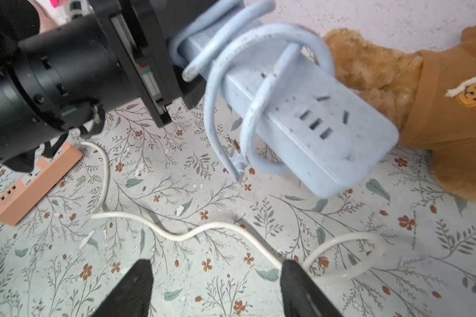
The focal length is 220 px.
Suppose a hand passes sideways just in front of the lens, blocking the orange power strip near (x=35, y=183) earlier than the light blue power strip near (x=313, y=118). From which side, left or right, did it enter? Return JSON. -> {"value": "left"}
Which side of the light blue power strip near (x=313, y=118) would I tap, right or left as seen in the image, to move it farther from the orange power strip near (x=35, y=183)? Return JSON. -> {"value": "left"}
If a scanner read this picture from top to bottom, which of the orange power strip near (x=35, y=183) or the light blue power strip near (x=313, y=118) would get scanned last? Return JSON. -> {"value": "the orange power strip"}
